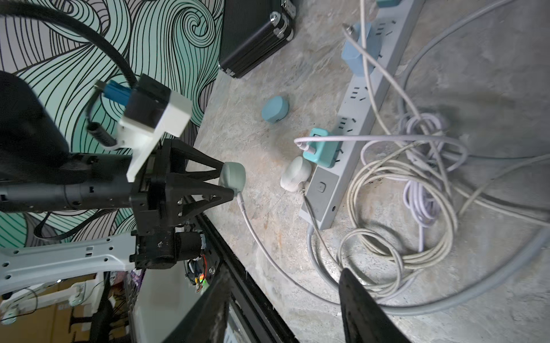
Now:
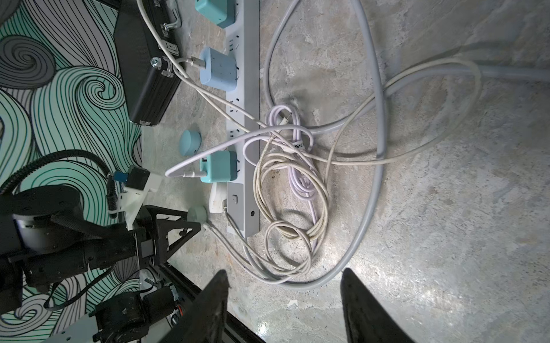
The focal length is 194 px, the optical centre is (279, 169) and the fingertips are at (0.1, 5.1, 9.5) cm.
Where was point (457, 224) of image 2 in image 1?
out of view
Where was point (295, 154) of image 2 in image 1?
[428, 173]
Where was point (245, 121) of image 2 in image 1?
[367, 114]
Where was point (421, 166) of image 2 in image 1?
out of view
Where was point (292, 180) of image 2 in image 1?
[415, 199]
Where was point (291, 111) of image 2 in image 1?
[440, 127]
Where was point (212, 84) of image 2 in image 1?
[352, 63]
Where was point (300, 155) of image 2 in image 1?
[438, 177]
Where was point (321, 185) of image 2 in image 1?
[454, 219]
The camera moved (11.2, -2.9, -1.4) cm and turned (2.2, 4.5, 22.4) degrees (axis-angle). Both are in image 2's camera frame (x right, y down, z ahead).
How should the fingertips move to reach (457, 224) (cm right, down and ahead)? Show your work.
In image 1: out of view, so can't triangulate
Depth by eye ≈ 16.3 cm
Right of the camera ≈ 15.0 cm
Down from the camera ≈ 4.4 cm
Offset = (right, down, depth) − fingertips = (15.0, 4.4, 16.3) − (0.1, 5.1, 9.5) = (14.9, -0.7, 6.8) cm
Between the fingers? no
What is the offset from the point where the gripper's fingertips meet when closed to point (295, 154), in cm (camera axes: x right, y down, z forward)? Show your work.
In image 1: (428, 173)
Lens distortion: small
Corrected for the turn = (428, 173) rotated by (-2.2, -4.5, -22.4) degrees = (397, 129)
Disparity in x = 397 − 295 = 102 px
Pixels from centre = 397 − 279 = 118 px
Depth = (focal length × move right − pixels from centre × move ahead) / disparity = (194 × 11.2 − 118 × (-1.4)) / 102 = (2172.8 − (-165.2)) / 102 = 2338 / 102 = 22.9 cm
Right of the camera = (x − centre x) × depth / focal length = (295 − 279) × 22.9 / 194 = 1.9 cm
Down from the camera = (y − centre y) × depth / focal length = (154 − 169) × 22.9 / 194 = -1.8 cm
Offset = (right, down, depth) − fingertips = (1.9, -1.8, 22.9) − (0.1, 5.1, 9.5) = (1.8, -6.9, 13.4) cm
Between the fingers? no
